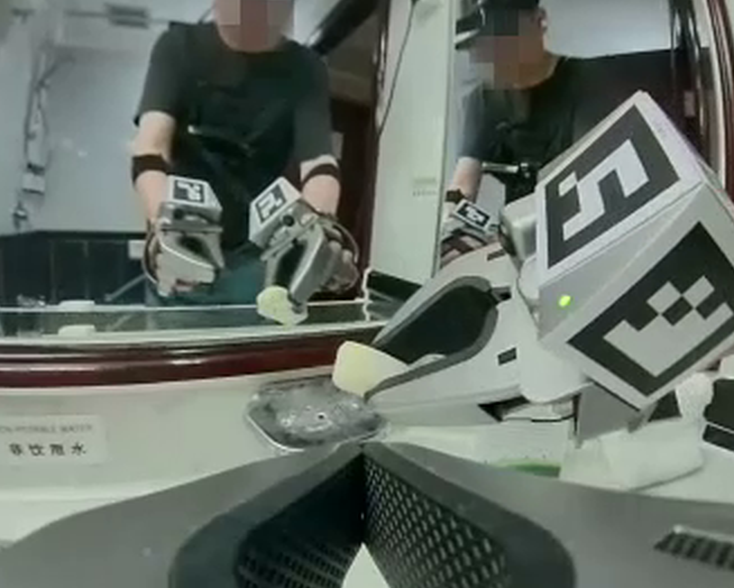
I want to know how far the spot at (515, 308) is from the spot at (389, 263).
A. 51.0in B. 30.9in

B. 30.9in

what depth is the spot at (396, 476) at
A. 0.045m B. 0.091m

B. 0.091m

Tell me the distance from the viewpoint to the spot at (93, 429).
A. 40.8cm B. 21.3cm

B. 21.3cm

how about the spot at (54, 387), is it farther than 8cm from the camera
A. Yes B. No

A. Yes

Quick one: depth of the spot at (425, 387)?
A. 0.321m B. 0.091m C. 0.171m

C. 0.171m

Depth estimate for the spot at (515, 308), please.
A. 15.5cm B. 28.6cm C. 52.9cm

A. 15.5cm

